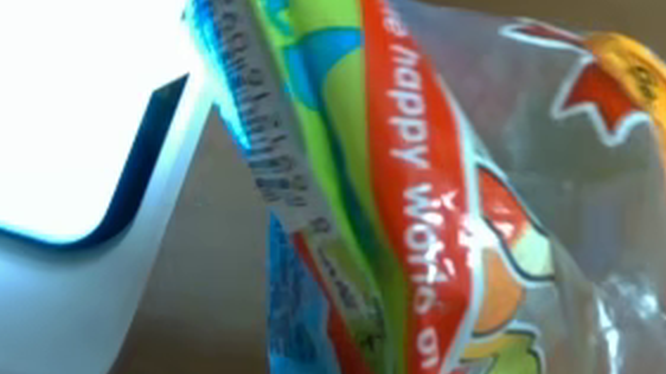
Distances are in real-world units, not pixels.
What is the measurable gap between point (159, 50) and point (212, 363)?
0.109 meters

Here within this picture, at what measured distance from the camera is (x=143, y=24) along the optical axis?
0.191m

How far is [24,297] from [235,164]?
0.104 m

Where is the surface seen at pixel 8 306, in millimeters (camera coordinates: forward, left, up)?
(188, 74, -27)

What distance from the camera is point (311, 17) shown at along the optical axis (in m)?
0.081

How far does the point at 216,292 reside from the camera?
26.2cm

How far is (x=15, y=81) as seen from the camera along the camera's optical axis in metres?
0.184

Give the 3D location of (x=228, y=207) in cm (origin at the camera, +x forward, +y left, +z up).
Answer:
(27.2, 3.5, -0.7)

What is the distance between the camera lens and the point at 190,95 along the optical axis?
19.6cm

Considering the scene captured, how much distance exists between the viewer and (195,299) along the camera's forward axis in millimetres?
259

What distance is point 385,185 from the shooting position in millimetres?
76

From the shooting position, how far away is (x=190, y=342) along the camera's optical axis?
0.254m

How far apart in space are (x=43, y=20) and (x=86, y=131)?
2.7cm

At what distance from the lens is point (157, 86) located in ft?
0.633

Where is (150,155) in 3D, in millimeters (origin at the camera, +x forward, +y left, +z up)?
(194, 43, 8)

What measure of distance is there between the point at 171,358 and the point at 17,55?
10.9 centimetres
